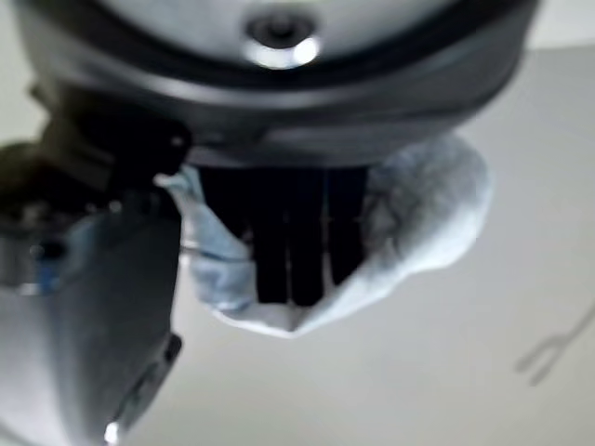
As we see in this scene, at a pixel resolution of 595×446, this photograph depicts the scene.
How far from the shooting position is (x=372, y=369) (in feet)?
1.966

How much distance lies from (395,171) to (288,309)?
74 mm

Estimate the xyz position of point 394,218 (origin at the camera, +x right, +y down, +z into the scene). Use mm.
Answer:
(41, -6, 118)

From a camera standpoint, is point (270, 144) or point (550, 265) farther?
point (550, 265)

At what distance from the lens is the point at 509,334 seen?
1.796ft

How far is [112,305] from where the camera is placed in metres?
0.063

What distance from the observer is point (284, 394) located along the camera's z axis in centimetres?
63.8

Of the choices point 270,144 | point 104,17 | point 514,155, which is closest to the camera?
point 104,17

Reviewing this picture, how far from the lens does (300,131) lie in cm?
5.7

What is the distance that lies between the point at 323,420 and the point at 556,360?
0.495 metres

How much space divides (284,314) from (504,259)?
23.33 inches

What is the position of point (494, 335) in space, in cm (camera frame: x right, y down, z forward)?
(38.7, 20.3, 55.0)

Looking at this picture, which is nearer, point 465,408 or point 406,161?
point 406,161

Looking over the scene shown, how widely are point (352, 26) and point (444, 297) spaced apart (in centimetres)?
59.1

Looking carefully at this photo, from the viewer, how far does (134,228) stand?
0.061m

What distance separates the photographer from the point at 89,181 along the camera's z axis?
5.3 cm

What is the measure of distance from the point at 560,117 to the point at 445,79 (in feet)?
1.978

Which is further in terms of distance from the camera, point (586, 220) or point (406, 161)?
point (586, 220)

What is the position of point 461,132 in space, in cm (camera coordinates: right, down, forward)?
(28.8, -17.5, 49.1)

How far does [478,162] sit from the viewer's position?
11.2 cm

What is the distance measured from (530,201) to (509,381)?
36.5 centimetres

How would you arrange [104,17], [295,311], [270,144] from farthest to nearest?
1. [295,311]
2. [270,144]
3. [104,17]

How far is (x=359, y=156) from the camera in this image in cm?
7.6
